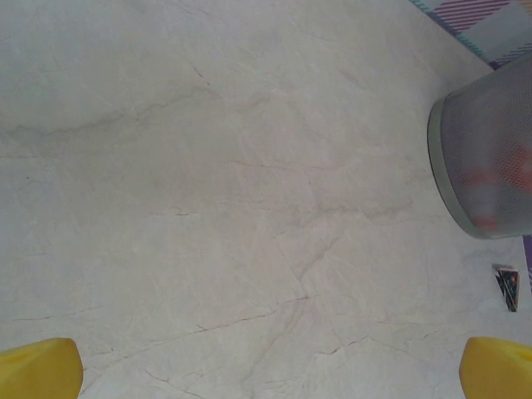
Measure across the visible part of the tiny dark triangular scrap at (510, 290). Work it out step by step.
Real size: about 6.6 cm
Endpoints: (504, 266), (516, 311)
Size in pixels = sqrt((516 - 504)^2 + (311 - 266)^2) = 47 px
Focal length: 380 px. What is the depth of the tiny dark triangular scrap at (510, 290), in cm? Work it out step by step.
Depth = focal length * real size / size in pixels = 380 * 6.6 / 47 = 53.4 cm
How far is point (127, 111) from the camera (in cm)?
25.4
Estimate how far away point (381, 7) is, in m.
0.486
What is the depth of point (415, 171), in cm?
45.6
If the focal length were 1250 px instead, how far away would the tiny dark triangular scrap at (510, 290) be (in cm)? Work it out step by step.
Depth = focal length * real size / size in pixels = 1250 * 6.6 / 47 = 175.5 cm
